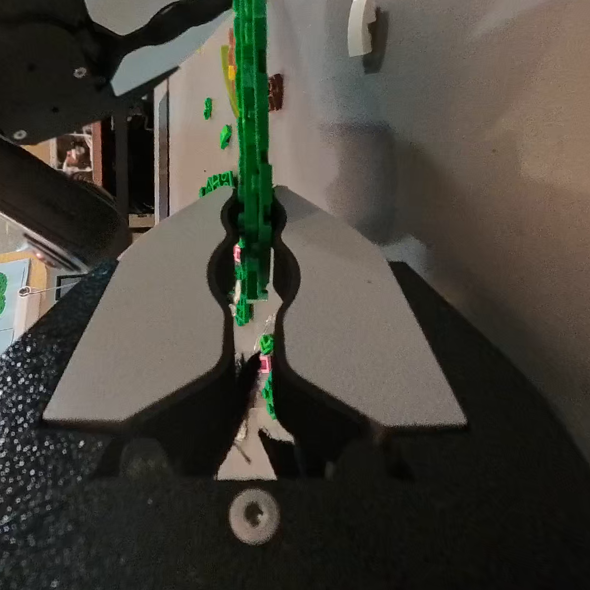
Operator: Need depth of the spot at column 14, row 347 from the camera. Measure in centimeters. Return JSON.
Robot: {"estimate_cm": 7.3}
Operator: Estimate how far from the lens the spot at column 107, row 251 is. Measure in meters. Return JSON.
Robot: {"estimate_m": 0.143}
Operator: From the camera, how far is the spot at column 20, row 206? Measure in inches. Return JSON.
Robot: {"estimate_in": 5.3}
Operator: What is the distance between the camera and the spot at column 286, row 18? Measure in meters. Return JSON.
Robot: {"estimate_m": 0.174}
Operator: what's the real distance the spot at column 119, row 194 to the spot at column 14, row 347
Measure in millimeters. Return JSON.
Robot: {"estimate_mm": 1770}
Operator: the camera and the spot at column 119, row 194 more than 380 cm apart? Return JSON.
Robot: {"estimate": false}
